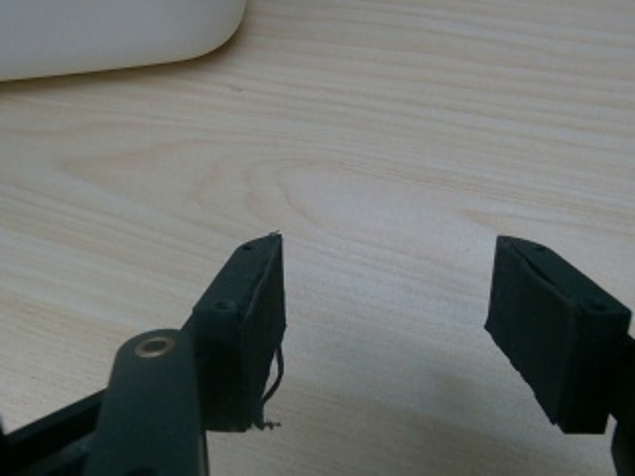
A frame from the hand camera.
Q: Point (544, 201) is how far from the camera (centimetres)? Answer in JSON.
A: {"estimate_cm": 14.6}
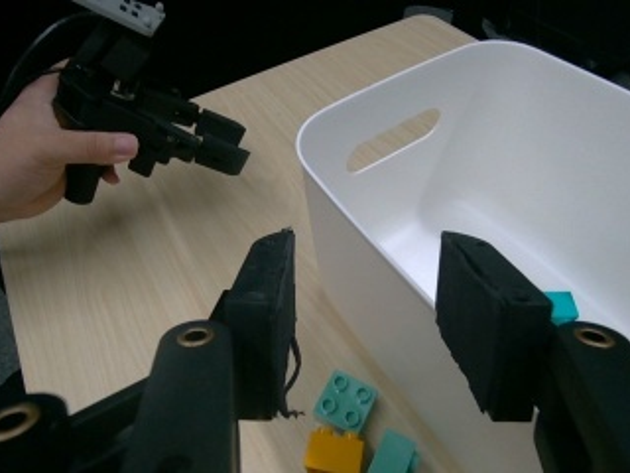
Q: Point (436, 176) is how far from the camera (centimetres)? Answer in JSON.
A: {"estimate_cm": 35.3}
